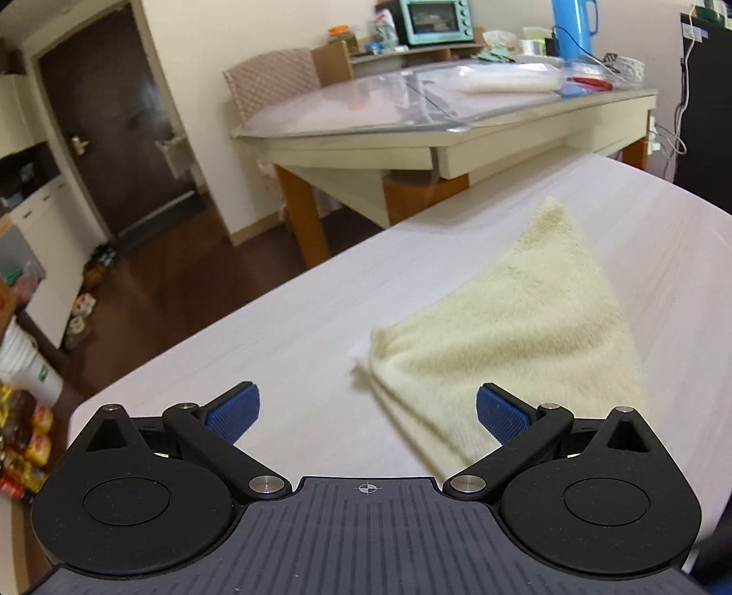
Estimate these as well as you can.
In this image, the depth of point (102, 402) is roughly 0.25 m.
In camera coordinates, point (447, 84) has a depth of 0.47 m.
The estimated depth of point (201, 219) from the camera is 2.29 m.
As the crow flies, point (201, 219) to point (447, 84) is 2.29 m.
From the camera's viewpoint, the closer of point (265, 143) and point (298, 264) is point (265, 143).
